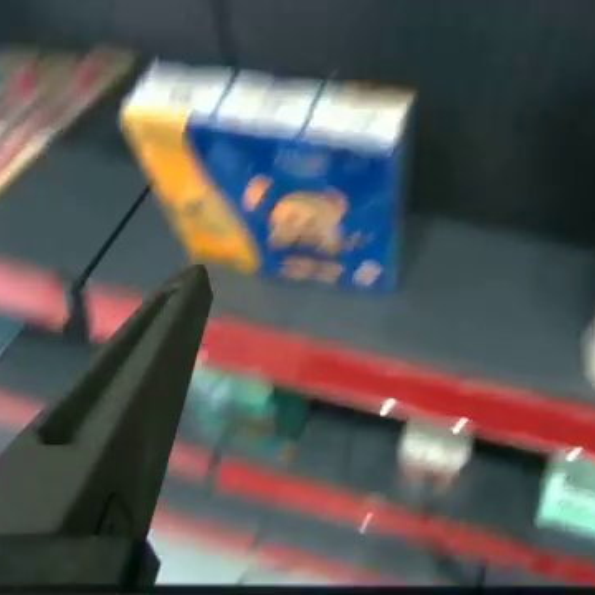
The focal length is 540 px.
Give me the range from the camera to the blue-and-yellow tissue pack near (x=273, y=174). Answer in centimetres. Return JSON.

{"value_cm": 32.0}

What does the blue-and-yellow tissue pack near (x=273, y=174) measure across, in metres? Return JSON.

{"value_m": 0.166}

